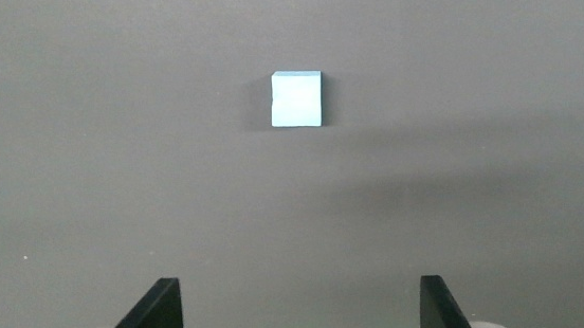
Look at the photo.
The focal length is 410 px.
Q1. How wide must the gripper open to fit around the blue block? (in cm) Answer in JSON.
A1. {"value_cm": 6.1}

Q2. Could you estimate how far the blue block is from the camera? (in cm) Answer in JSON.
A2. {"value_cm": 48.8}

